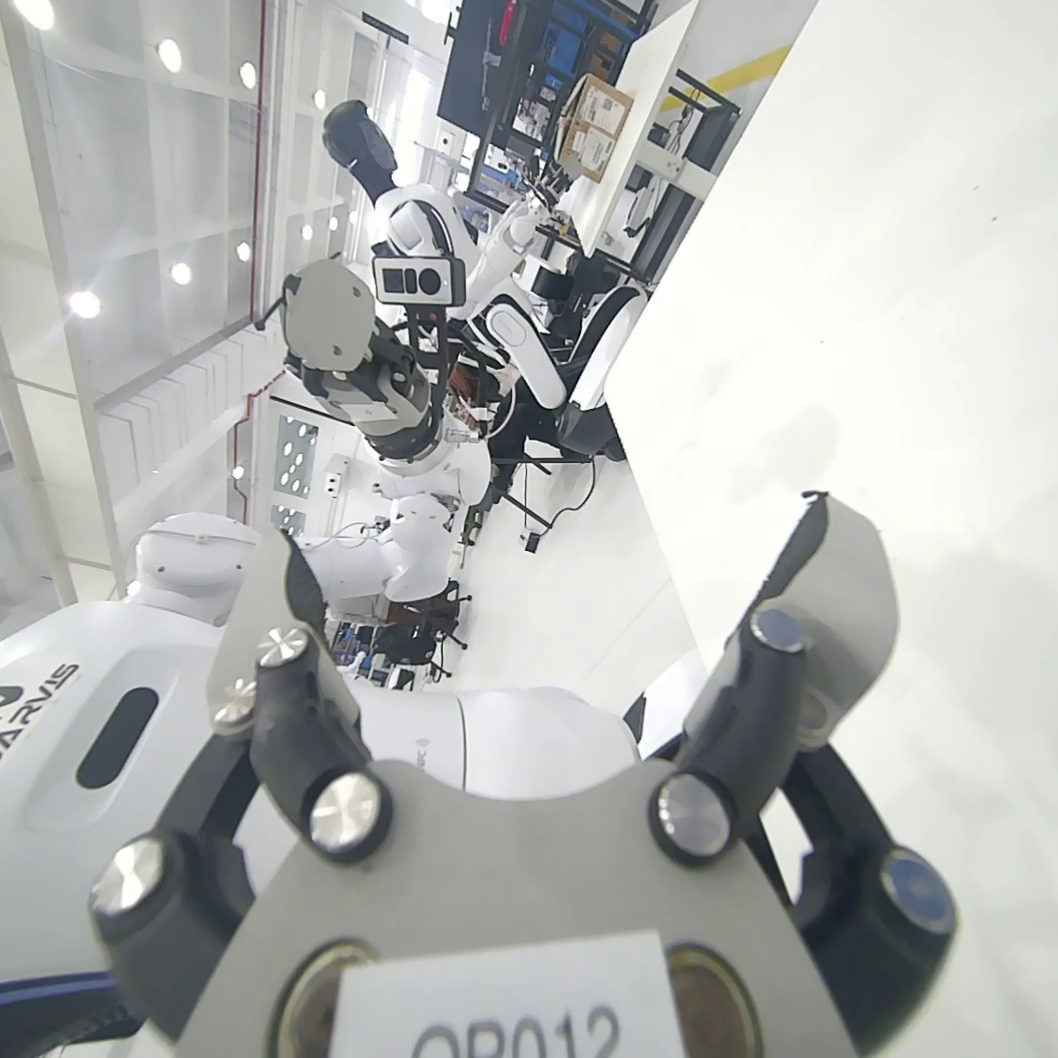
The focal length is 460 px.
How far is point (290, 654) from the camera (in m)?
0.08
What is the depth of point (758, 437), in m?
0.33
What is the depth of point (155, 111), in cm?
345.9
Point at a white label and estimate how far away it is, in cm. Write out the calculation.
Location: (596, 997)
Edge pixels: (339, 994), (671, 994)
Size in the image = 671 - 339 = 332 px
Actual size ≈ 3.2 cm
Depth = focal length · actual size / size in the image = 460 · 3.2 / 332 = 4.4 cm
